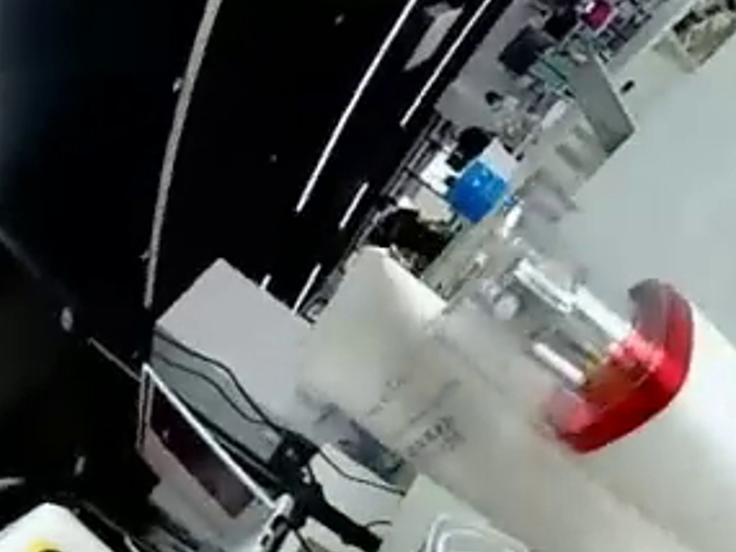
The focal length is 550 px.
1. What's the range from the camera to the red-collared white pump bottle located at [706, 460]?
Depth: 0.097 meters.
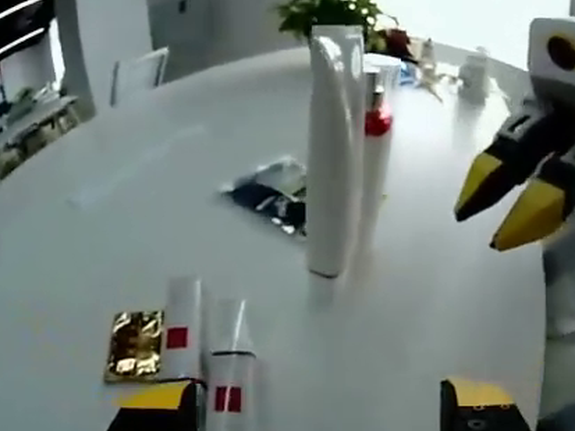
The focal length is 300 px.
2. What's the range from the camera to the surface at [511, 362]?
Depth: 0.157 meters.
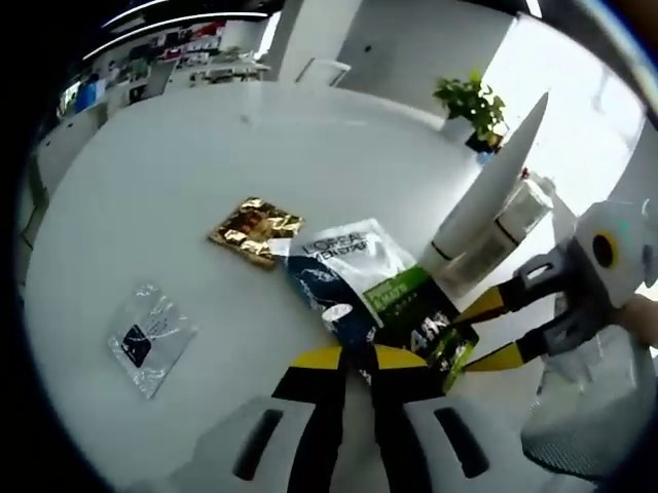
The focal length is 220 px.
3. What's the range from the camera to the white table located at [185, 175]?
Depth: 0.183 meters.
